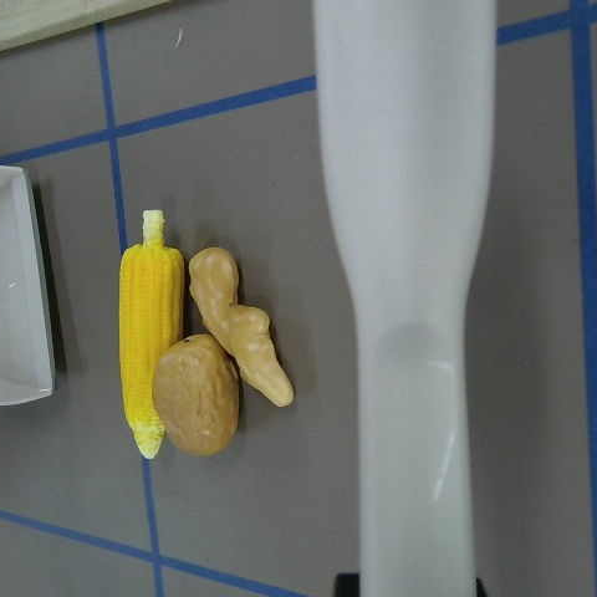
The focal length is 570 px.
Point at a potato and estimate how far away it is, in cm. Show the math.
Location: (197, 391)
Endpoints: (195, 335), (195, 454)
Apparent size = 454 - 335 = 119 px
Real size: about 9.1 cm
Distance from the camera = focal length * real size / apparent size = 570 * 9.1 / 119 = 43.6 cm
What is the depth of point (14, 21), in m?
0.535
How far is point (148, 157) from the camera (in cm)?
49.1
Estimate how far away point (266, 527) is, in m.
0.472
